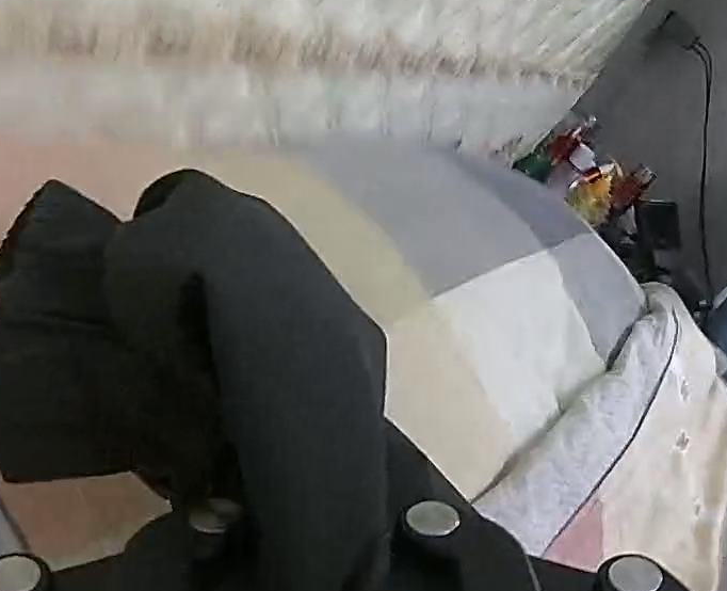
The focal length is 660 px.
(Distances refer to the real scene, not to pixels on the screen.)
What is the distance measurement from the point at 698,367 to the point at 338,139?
1.364 feet

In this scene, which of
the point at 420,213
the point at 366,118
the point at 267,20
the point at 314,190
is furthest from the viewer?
the point at 366,118

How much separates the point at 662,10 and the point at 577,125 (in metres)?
0.28

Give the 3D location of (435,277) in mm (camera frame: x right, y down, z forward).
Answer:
(41, -10, 368)

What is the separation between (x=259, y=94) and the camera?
0.36 meters

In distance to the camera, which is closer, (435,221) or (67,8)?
(67,8)

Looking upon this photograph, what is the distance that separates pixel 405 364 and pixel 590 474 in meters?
0.14

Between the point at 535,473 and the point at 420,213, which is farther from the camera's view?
the point at 420,213

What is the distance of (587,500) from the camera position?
1.134 feet

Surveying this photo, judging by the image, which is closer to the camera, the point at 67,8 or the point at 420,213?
the point at 67,8

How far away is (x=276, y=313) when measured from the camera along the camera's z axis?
8.7cm

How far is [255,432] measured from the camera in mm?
83

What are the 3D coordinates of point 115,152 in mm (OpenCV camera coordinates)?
(-114, -65, 281)

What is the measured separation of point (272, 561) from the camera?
7.8cm

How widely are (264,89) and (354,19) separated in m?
0.07

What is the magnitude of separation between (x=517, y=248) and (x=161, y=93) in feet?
0.88

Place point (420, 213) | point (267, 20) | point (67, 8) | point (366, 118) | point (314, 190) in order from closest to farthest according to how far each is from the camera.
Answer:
point (67, 8)
point (267, 20)
point (314, 190)
point (420, 213)
point (366, 118)

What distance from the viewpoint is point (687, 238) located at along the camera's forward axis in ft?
3.74

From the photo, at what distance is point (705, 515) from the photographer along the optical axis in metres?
0.49

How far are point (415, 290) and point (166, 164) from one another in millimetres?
144

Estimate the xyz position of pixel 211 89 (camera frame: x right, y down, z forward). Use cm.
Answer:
(-8.1, -11.0, 33.2)

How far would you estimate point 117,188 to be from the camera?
0.27m

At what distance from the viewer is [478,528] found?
0.08 metres
